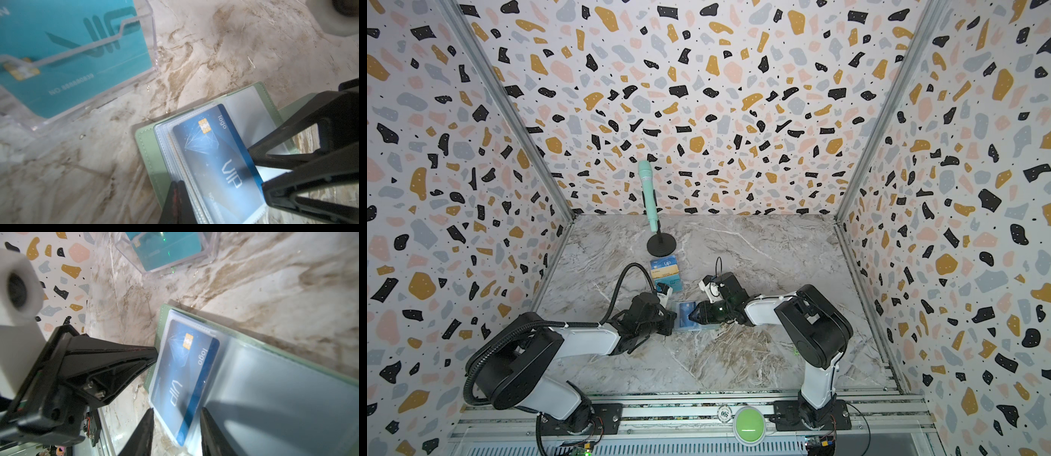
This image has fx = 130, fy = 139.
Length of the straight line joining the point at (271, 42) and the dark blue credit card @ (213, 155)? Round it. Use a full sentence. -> Measured point to point, the point at (271, 42) and the dark blue credit card @ (213, 155) are 8 inches apart.
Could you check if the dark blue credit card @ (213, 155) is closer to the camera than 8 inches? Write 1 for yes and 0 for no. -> 1
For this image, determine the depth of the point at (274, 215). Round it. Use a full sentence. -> Relative to the camera, the point at (274, 215) sits at a depth of 5 inches.
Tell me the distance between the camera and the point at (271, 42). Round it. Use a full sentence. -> In camera coordinates, the point at (271, 42) has a depth of 8 inches.
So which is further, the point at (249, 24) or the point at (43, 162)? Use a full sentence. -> Of the point at (249, 24) and the point at (43, 162), the camera is farther from the point at (249, 24).
